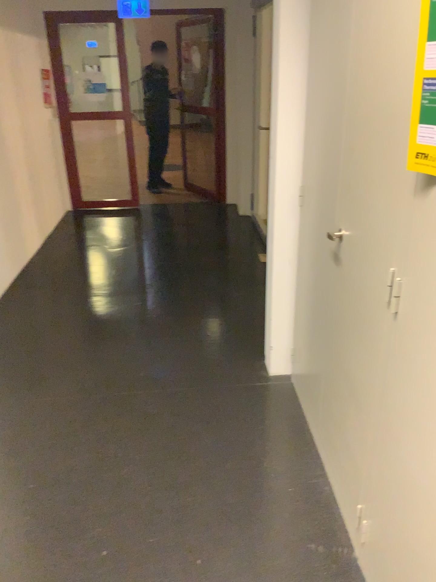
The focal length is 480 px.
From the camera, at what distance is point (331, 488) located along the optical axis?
1788 mm

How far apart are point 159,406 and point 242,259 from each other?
2.10 meters

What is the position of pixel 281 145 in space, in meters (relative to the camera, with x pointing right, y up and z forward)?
(0.28, 0.60, 2.08)

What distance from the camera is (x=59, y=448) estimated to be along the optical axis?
2043 millimetres

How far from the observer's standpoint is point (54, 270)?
399 cm

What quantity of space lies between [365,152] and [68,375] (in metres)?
1.90

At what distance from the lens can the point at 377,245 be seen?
4.19 feet

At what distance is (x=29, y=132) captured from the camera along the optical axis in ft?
14.5

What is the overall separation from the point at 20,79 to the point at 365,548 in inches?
165

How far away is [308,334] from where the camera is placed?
6.36 feet

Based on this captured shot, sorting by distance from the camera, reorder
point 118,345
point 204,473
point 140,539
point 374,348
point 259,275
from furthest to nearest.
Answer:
point 259,275 → point 118,345 → point 204,473 → point 140,539 → point 374,348

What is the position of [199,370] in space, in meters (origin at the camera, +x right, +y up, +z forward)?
(-0.09, -0.46, 2.57)

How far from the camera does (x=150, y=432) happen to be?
83.7 inches

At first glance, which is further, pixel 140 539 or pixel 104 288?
pixel 104 288

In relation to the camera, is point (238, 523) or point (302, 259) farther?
point (302, 259)

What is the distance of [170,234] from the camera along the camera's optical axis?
15.9ft

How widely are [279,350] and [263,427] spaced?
0.45 m

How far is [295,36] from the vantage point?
189cm

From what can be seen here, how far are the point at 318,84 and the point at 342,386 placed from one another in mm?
1042

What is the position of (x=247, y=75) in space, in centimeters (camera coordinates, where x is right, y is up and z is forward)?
(30, 203, 468)

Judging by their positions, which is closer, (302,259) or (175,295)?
(302,259)

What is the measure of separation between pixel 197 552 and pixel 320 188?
1.32 meters

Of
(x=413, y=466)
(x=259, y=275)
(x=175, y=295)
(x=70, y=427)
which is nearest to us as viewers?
(x=413, y=466)
